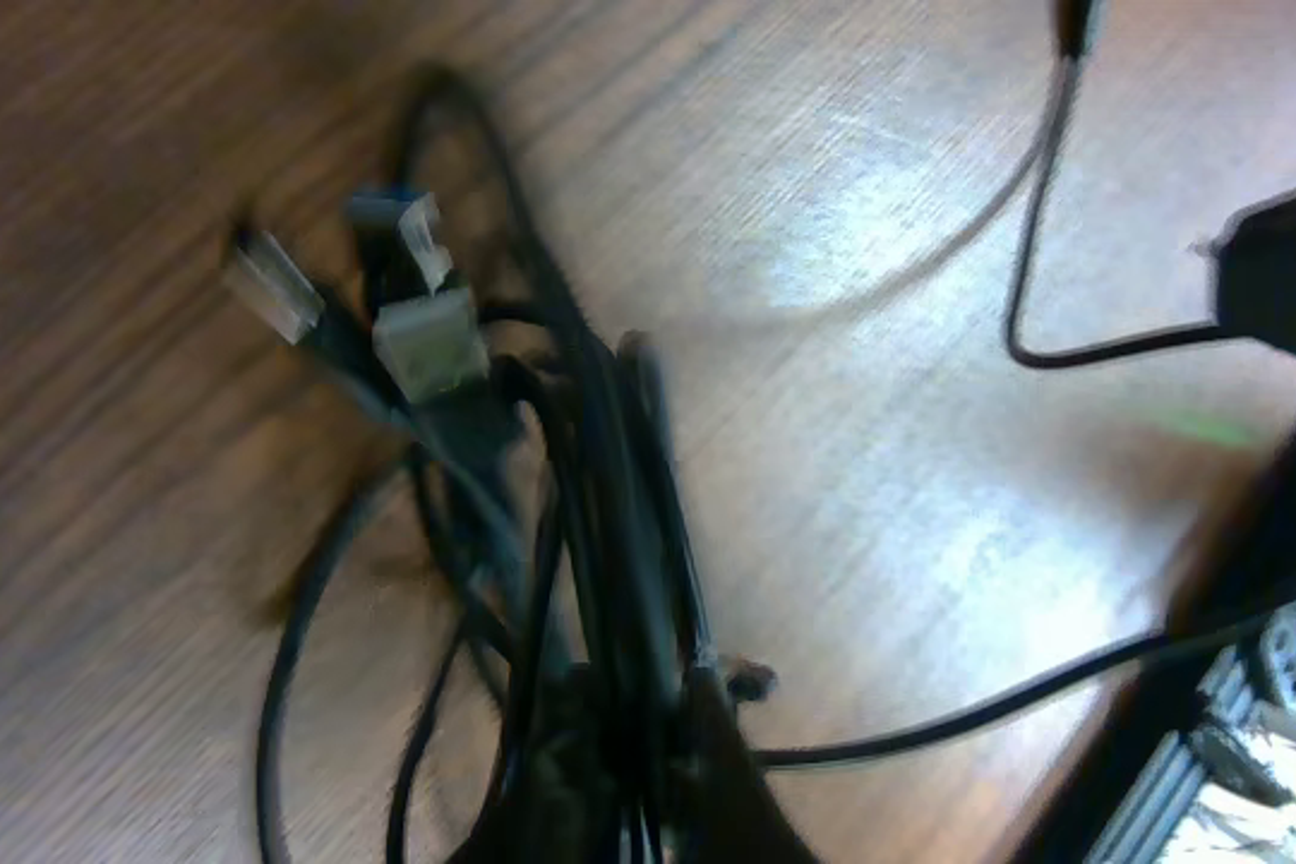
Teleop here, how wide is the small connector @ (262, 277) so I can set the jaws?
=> 0.011 m
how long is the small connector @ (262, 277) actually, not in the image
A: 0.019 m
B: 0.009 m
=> A
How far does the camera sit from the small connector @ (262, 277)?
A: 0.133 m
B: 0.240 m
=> A
